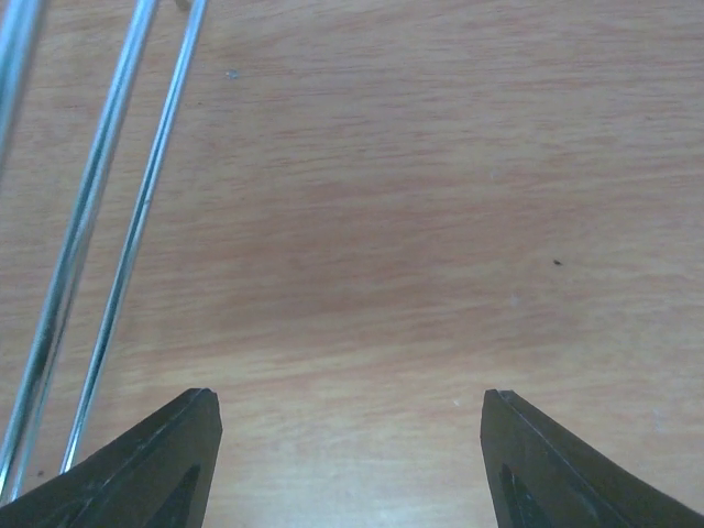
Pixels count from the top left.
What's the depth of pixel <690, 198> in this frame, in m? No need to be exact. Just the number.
0.13
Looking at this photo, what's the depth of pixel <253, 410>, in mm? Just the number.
132
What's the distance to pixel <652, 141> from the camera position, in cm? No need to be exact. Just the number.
13
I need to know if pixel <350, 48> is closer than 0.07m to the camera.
No
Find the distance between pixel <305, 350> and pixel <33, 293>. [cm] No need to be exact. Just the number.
9
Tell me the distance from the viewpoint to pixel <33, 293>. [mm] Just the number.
137
